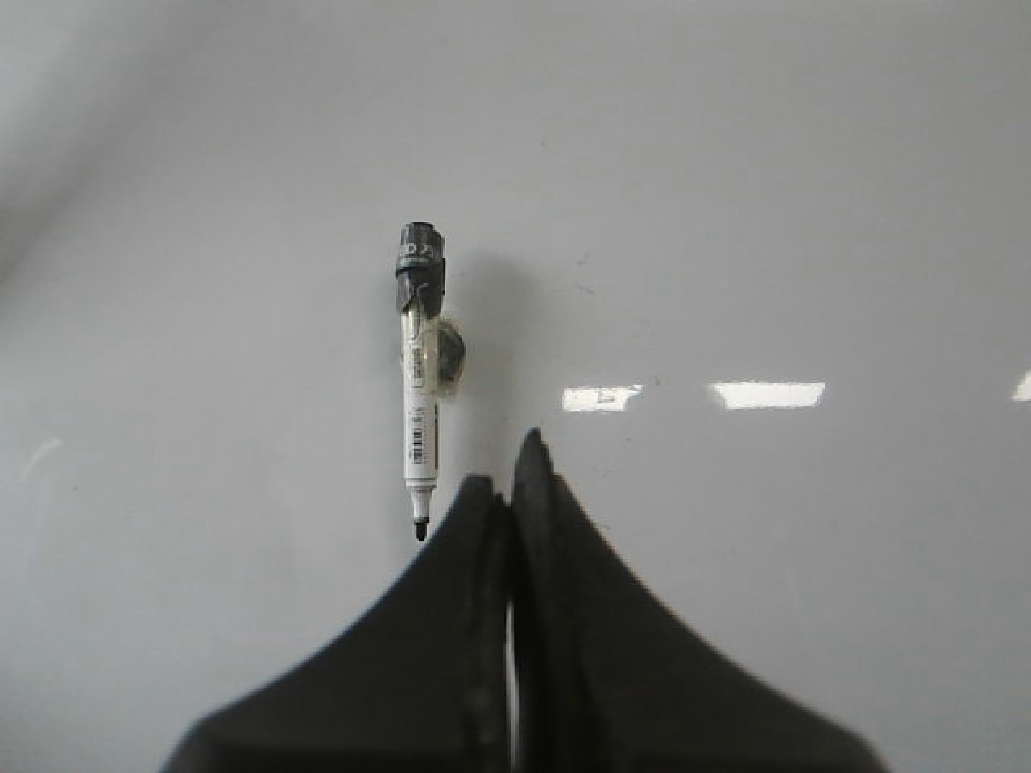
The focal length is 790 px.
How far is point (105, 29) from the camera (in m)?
0.392
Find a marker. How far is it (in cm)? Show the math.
Position in the image: (421, 377)
Endpoints: (419, 223), (419, 538)
Size in the image = 538 - 223 = 315 px
Actual size ≈ 13.5 cm
Distance = focal length · actual size / size in the image = 790 · 13.5 / 315 = 33.9 cm
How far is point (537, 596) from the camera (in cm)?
9.0
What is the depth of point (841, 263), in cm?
37.2
